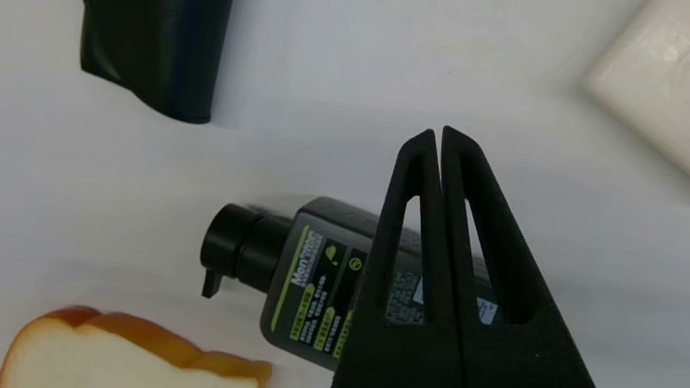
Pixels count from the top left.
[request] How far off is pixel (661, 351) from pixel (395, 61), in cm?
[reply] 19.8cm
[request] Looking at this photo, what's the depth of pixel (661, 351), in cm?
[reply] 26.8cm
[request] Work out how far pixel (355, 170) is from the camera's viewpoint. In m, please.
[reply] 0.289m
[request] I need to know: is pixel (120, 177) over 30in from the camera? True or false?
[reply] False
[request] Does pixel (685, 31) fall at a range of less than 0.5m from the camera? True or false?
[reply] True
